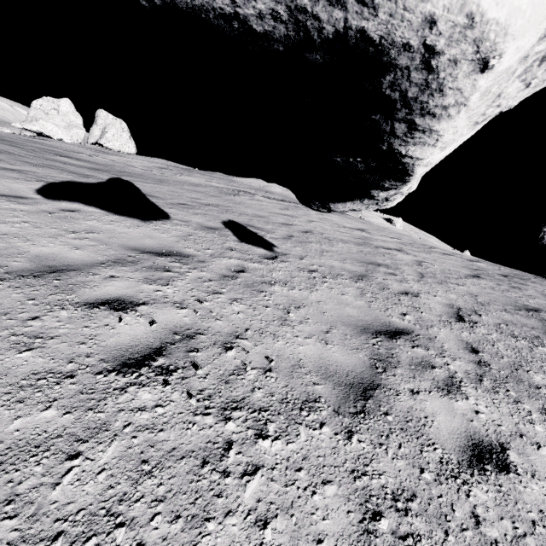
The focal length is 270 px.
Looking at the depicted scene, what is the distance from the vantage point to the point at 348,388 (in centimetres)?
287

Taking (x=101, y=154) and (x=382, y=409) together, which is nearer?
(x=382, y=409)

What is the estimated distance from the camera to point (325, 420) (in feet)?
7.95

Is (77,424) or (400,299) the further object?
(400,299)

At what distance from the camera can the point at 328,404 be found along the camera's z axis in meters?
2.60

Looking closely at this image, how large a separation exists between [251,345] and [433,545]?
82.8 inches

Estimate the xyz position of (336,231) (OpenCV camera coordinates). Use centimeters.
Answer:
(279, -182, 1198)

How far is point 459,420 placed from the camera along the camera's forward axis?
111 inches

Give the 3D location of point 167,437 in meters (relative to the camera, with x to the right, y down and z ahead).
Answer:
(-0.76, 1.18, 1.96)

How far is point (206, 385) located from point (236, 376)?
314 mm

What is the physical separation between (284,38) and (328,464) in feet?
8.09

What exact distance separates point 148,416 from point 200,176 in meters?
21.0

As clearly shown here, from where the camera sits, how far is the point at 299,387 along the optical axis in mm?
2717

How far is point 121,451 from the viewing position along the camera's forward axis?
180cm

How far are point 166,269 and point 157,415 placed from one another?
9.18 ft

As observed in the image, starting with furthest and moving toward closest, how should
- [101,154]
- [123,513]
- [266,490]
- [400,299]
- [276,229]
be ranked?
1. [101,154]
2. [276,229]
3. [400,299]
4. [266,490]
5. [123,513]

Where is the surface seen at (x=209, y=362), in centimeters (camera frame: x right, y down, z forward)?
(-64, 90, 275)

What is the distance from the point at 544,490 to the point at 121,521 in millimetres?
3231

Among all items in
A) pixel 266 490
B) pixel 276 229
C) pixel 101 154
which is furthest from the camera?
pixel 101 154

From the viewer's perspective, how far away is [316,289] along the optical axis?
521 cm

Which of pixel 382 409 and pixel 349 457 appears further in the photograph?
pixel 382 409

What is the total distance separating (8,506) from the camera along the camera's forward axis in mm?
1432

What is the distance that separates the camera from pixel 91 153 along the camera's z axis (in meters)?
17.2
